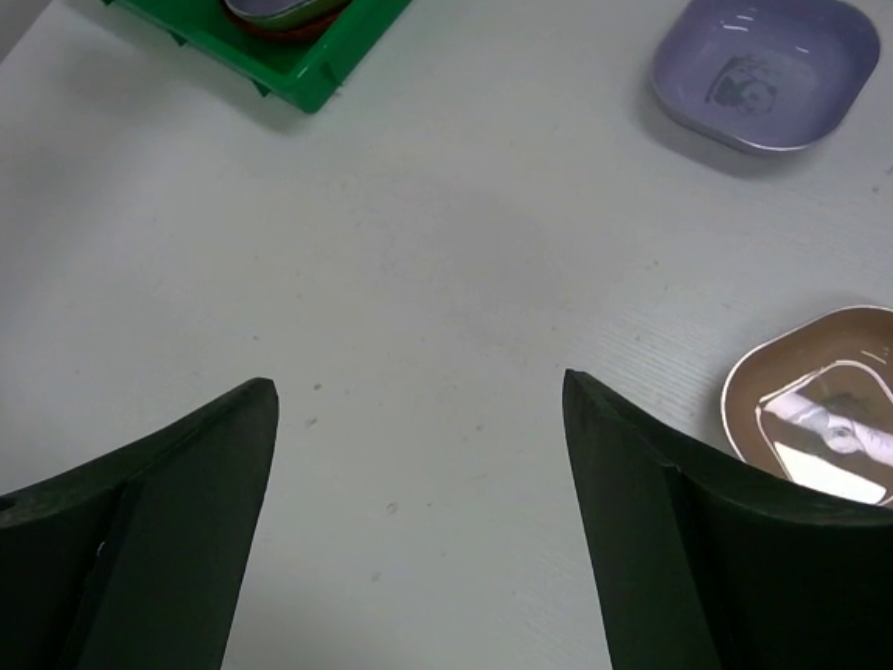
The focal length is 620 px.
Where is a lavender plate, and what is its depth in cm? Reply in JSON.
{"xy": [764, 62], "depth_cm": 48.5}
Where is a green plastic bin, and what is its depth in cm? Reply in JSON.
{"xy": [305, 75], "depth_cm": 50.0}
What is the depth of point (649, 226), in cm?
46.3
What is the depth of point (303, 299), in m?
0.498
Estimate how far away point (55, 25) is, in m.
0.668
